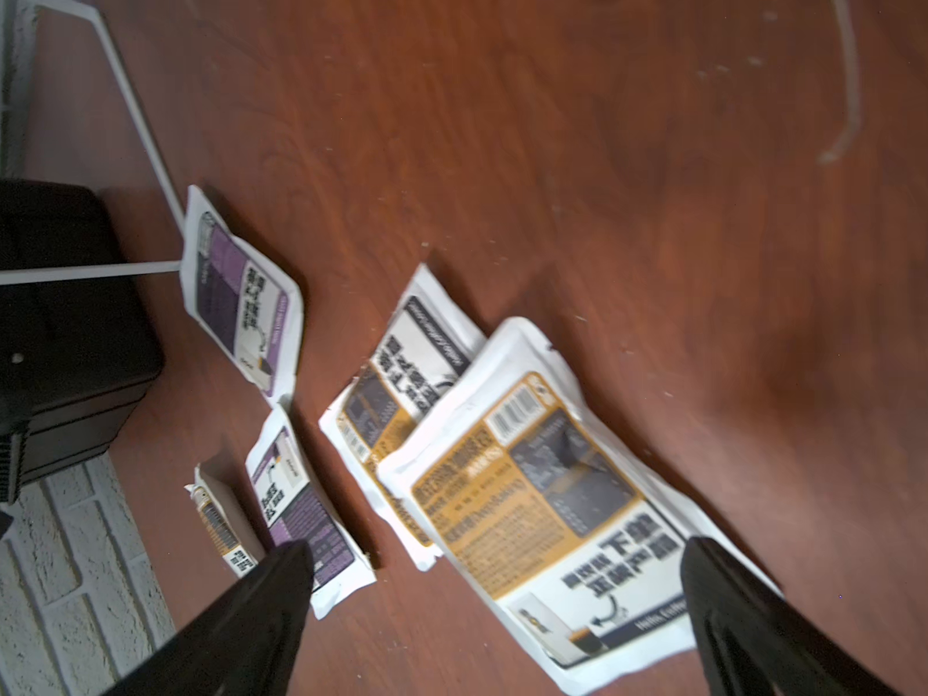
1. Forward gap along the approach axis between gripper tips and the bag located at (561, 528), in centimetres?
4 centimetres
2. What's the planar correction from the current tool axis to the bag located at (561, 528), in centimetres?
right: 2 centimetres and down: 3 centimetres
